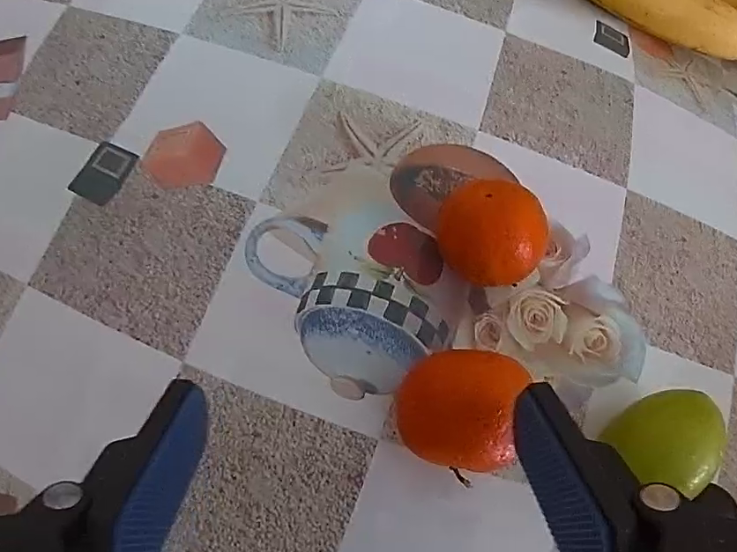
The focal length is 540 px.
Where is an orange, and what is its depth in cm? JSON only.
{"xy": [495, 229], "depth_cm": 16.2}
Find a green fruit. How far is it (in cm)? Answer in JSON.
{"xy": [671, 436], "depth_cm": 13.5}
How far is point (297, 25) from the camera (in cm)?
22.4
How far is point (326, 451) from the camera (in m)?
0.158
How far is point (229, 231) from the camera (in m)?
0.185
